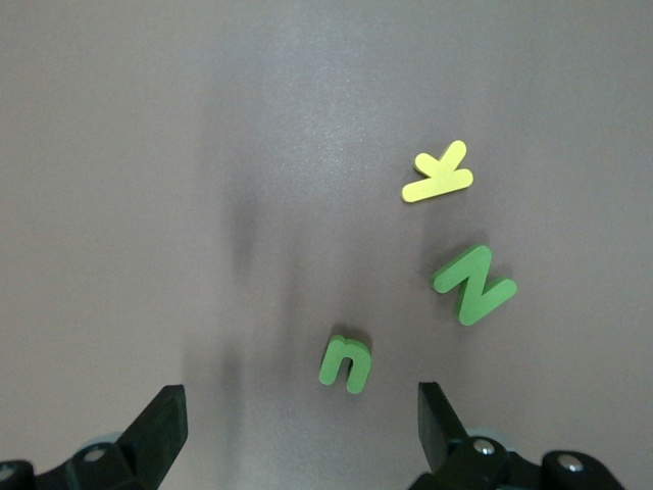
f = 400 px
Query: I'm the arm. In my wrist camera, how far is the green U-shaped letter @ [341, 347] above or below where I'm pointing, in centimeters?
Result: 0.6 centimetres up
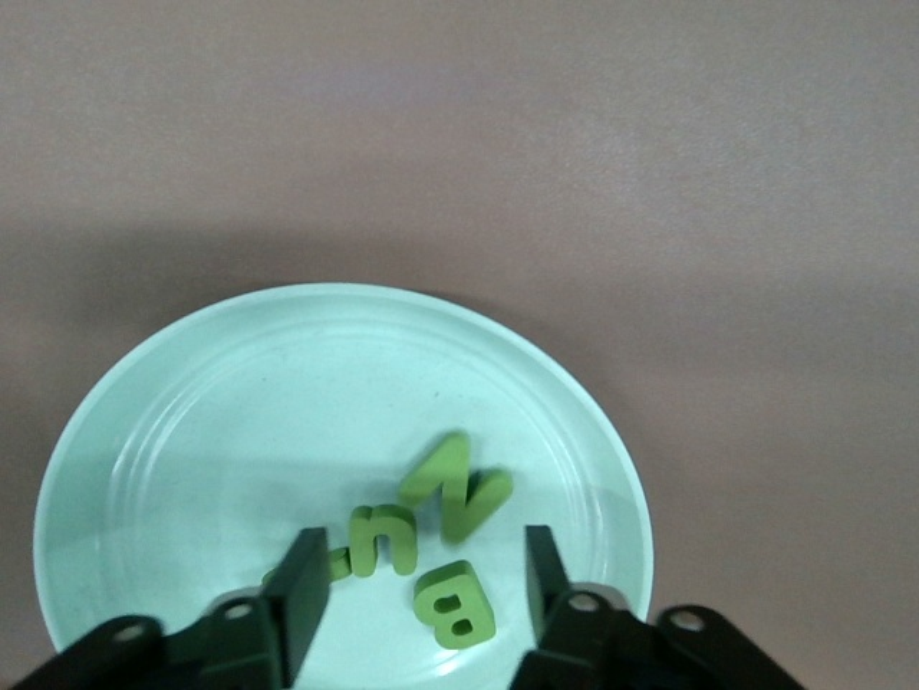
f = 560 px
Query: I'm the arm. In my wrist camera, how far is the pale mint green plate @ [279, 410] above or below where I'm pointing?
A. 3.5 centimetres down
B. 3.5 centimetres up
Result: B. 3.5 centimetres up
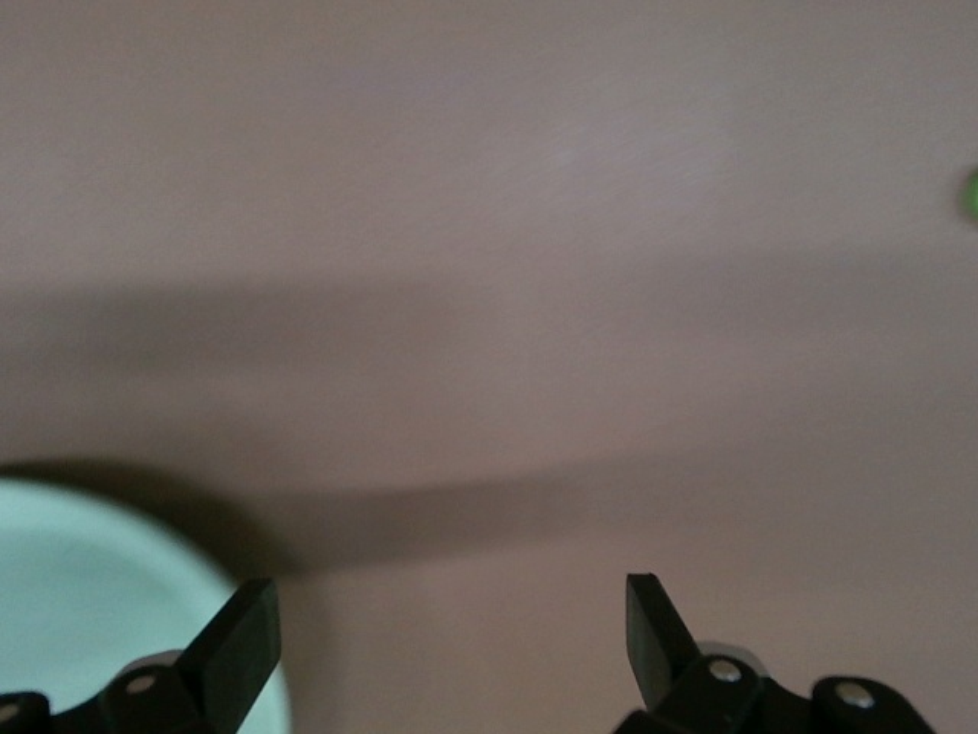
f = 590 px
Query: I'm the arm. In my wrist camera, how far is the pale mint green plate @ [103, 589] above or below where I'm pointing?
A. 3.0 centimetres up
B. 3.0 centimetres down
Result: B. 3.0 centimetres down
